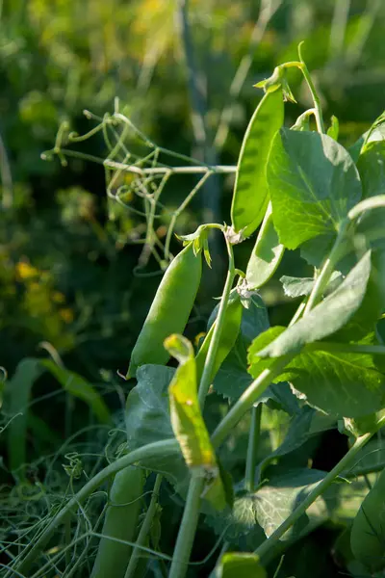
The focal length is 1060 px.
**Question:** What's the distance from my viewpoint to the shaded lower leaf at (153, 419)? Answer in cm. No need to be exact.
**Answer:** 46 cm

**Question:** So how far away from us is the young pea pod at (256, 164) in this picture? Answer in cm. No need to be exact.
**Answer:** 48 cm

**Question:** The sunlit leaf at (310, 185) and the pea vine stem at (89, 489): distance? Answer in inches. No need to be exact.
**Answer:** 6 in

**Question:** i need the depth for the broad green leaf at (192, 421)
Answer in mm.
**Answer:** 421 mm

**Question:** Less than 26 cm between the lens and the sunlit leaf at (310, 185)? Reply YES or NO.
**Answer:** NO

